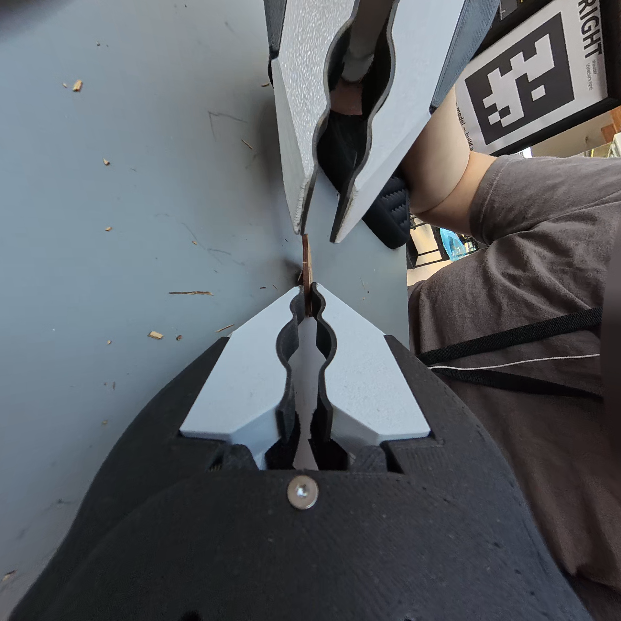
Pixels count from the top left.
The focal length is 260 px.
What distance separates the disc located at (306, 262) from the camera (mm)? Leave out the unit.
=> 139
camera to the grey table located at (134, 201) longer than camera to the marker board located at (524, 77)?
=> no
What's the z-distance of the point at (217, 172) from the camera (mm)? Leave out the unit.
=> 130
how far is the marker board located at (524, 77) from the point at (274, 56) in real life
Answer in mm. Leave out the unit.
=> 719
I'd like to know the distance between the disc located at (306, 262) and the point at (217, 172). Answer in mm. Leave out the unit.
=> 63
